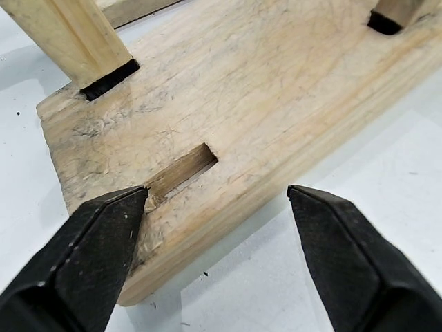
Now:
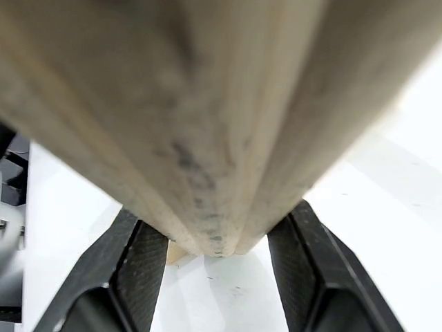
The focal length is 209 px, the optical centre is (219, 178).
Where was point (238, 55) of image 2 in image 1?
out of view
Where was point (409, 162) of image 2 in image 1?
out of view
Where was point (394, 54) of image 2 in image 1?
out of view
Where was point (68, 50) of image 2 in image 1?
out of view
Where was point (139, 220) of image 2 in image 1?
on the gripper
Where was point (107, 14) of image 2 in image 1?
out of view
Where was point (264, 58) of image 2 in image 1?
out of view
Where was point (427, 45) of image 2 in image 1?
out of view
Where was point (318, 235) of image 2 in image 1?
on the gripper
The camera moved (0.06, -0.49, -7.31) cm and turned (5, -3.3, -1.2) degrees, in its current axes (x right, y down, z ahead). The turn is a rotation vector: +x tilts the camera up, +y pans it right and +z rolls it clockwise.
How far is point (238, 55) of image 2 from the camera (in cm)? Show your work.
Same point in image 1: out of view, so can't triangulate
Estimated depth ≈ 3.0 cm
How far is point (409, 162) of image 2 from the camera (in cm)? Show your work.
Same point in image 1: out of view, so can't triangulate
Estimated depth ≈ 15.8 cm
